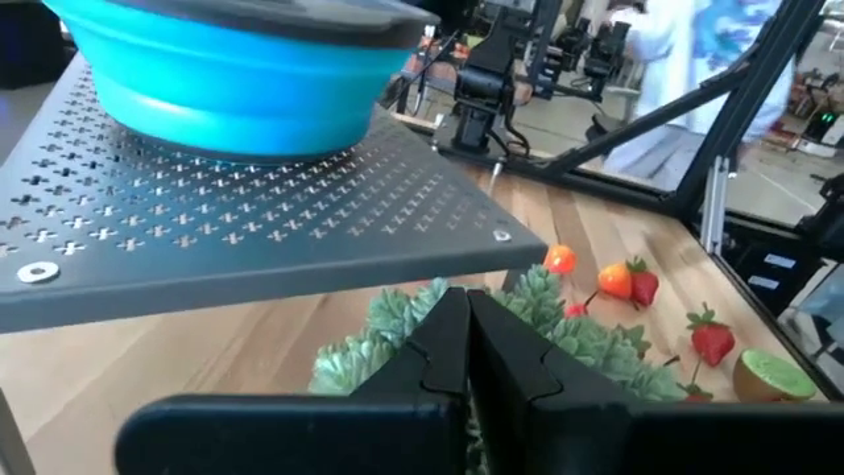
**Question:** Report the horizontal and vertical correction that brings the gripper in line with the strawberry @ (714, 341).
A: 0.256 meters to the right, 0.164 meters up
B: 0.256 meters to the right, 0.164 meters down
C: 0.256 meters to the left, 0.164 meters up
D: 0.256 meters to the left, 0.164 meters down
**Answer:** B

**Question:** Check the distance from my fingertips to the green plant @ (604, 348).
A: 0.045 meters
B: 0.070 meters
C: 0.028 meters
**Answer:** B

**Question:** Does the TCP fall short of the strawberry @ (714, 341) after 0.5 meters along its heading?
A: Yes
B: No
**Answer:** B

